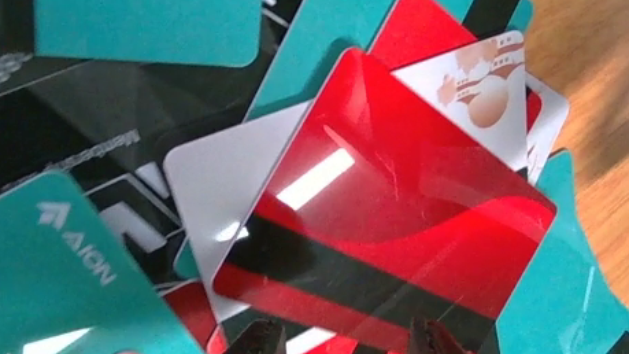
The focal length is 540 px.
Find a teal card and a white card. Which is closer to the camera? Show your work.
Teal card: at (28, 294), depth ≈ 8.8 cm
White card: at (476, 81), depth ≈ 12.3 cm
Depths: 8.8 < 12.3
Closer to the camera: teal card
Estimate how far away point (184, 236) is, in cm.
9.9
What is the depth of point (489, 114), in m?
0.128
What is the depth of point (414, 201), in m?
0.123
